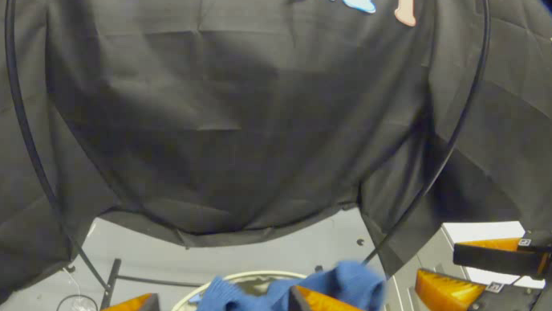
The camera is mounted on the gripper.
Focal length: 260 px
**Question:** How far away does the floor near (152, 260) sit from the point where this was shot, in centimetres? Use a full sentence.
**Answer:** Seen from the camera, the floor near (152, 260) lies at a depth of 74.4 cm.

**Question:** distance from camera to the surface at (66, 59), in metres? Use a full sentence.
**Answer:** In camera coordinates, the surface at (66, 59) has a depth of 0.448 m.

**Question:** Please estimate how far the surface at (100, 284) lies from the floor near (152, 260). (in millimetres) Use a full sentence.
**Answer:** The actual distance between the surface at (100, 284) and the floor near (152, 260) is close to 212 mm.

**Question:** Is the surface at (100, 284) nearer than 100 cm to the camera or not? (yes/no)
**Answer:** yes

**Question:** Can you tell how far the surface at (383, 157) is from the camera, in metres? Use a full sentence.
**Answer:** The range from the camera to the surface at (383, 157) is 0.854 m.

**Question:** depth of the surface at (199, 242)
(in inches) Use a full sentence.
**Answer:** Relative to the camera, the surface at (199, 242) sits at a depth of 32.1 in.

